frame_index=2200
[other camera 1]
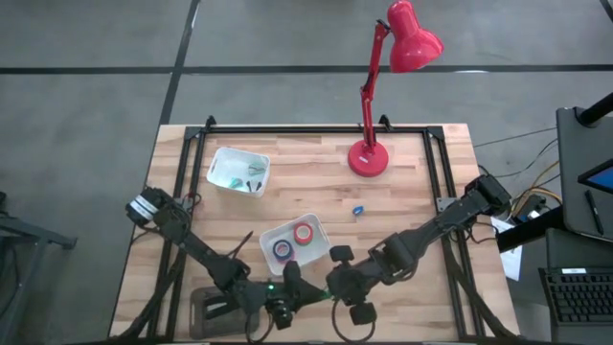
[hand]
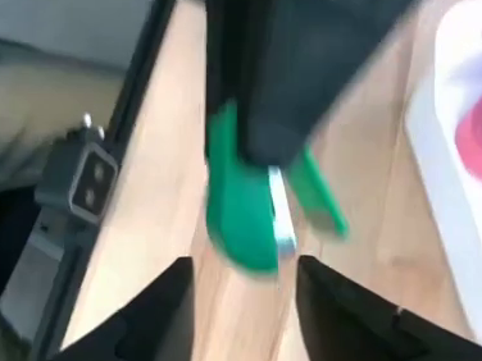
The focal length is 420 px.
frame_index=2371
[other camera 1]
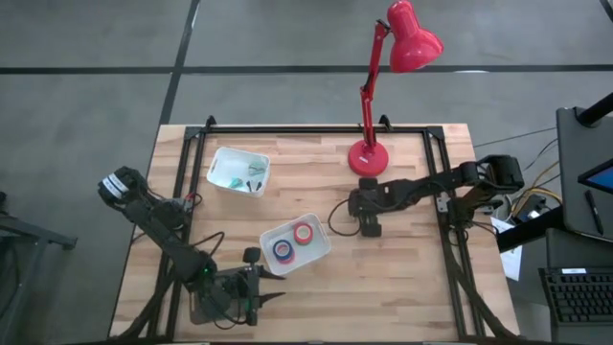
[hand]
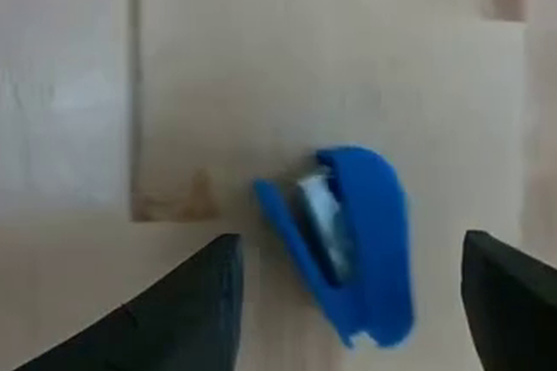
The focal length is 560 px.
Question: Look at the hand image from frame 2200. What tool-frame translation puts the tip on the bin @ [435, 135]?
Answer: 11.7 centimetres to the right, then 1.2 centimetres up, then 14.4 centimetres forward

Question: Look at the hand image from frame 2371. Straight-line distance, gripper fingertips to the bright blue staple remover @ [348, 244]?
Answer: approx. 0.5 centimetres

